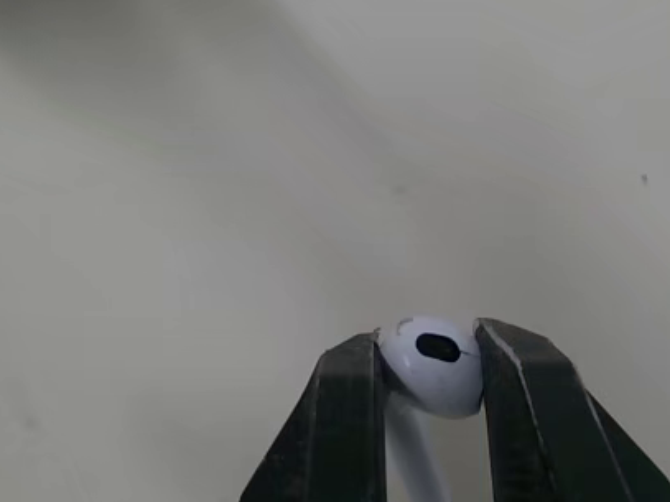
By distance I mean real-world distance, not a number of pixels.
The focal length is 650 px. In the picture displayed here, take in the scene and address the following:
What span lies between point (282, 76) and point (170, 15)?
0.030 metres

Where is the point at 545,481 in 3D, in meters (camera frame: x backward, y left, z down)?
(-0.063, -0.021, 0.023)

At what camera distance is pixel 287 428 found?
73 mm

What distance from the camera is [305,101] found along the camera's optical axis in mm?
150

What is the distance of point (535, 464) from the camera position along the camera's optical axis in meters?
0.066

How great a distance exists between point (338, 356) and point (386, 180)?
2.73 inches

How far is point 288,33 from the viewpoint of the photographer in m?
0.154

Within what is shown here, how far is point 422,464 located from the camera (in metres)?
0.101

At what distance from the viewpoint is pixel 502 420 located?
0.080 meters

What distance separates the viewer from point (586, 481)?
61mm

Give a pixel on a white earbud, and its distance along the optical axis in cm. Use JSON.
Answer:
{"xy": [433, 369], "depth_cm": 9.1}

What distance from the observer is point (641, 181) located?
14.6 centimetres

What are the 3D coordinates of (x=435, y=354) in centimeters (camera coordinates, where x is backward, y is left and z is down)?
(-9.2, -1.5, 1.5)
